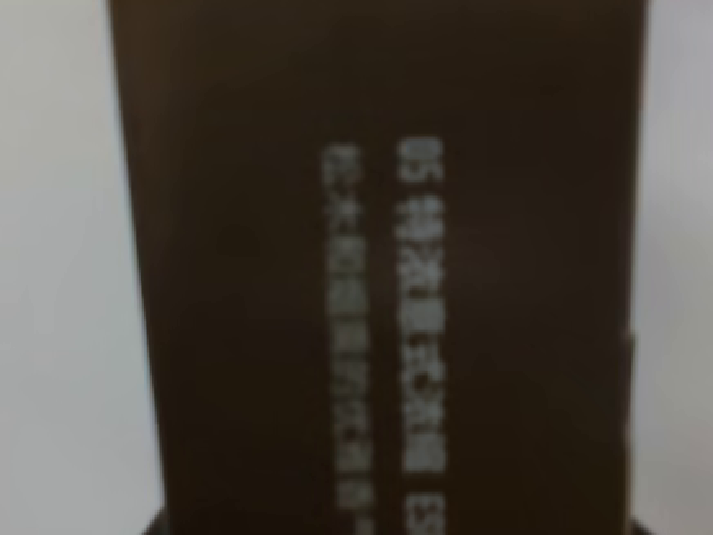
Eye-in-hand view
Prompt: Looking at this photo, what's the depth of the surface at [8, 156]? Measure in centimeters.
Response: roughly 36.7cm

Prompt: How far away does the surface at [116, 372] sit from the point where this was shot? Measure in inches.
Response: roughly 13.7in

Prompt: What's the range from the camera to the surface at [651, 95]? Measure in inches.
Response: roughly 11.4in

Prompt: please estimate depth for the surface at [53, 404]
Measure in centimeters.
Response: roughly 35.6cm

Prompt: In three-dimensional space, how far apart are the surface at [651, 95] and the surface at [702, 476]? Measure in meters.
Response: roughly 0.108m

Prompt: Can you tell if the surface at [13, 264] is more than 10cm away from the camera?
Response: yes

